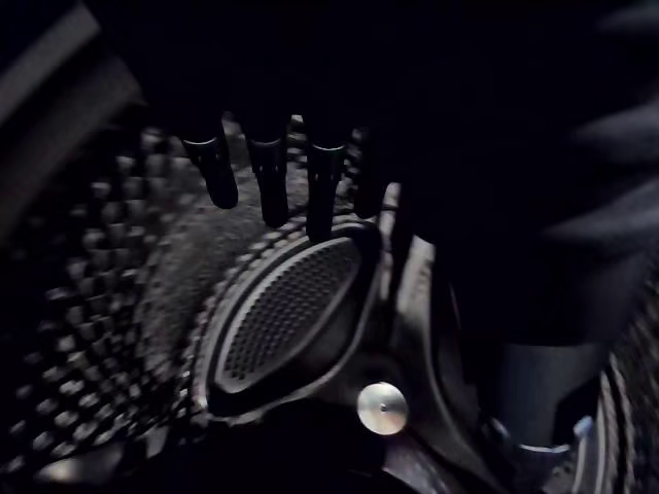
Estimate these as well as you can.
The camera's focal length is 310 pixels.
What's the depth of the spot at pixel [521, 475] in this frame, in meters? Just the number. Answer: 0.097
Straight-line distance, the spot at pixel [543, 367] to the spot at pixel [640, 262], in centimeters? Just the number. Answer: 3.2
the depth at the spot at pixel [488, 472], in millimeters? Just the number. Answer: 114
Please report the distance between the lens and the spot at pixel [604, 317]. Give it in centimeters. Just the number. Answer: 6.5
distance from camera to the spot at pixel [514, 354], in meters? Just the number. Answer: 0.080
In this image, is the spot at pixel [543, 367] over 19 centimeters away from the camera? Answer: nope
